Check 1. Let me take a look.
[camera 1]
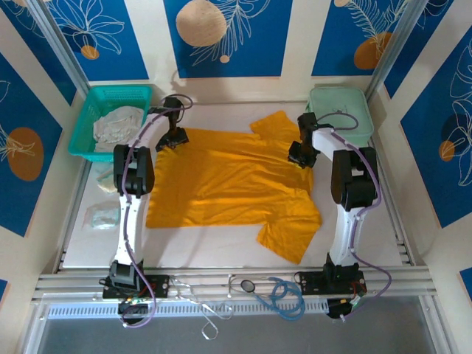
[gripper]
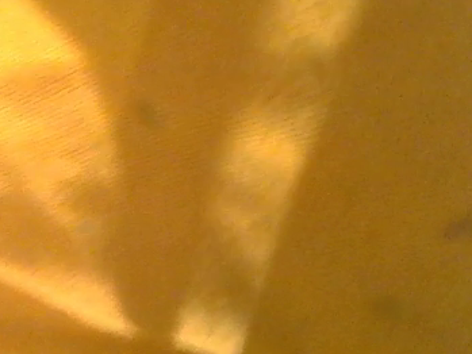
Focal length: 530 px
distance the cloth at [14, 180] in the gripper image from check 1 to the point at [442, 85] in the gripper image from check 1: 69 millimeters
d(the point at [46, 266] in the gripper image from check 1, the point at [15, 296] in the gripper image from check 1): 9 millimeters
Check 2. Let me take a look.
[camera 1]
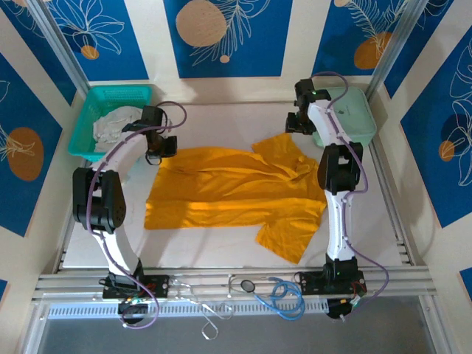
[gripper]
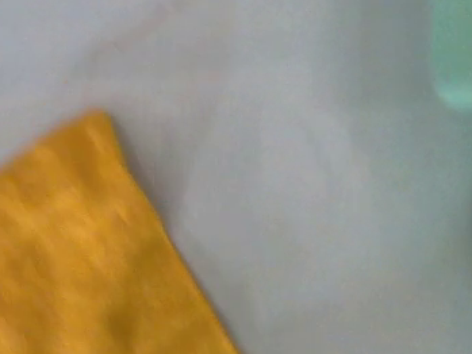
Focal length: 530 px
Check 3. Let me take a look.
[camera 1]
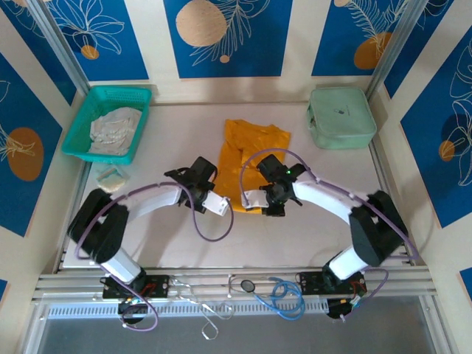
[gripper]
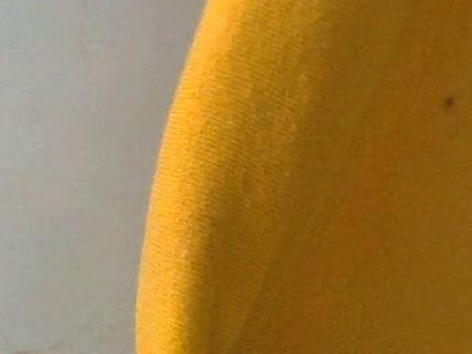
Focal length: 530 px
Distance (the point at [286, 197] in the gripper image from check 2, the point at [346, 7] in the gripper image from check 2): 55 millimeters
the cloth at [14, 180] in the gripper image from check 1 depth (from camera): 90 millimeters
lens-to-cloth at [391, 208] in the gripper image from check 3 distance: 136 millimeters
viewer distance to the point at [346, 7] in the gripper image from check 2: 156 millimeters
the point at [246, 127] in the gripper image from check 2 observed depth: 156 millimeters
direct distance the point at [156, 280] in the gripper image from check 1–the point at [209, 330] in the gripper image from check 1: 13 millimeters
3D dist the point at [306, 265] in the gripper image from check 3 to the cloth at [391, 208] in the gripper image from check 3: 27 millimeters
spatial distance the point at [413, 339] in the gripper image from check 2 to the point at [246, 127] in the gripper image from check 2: 81 millimeters
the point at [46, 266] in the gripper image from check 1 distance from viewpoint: 93 millimeters
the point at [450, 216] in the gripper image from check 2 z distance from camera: 160 millimeters
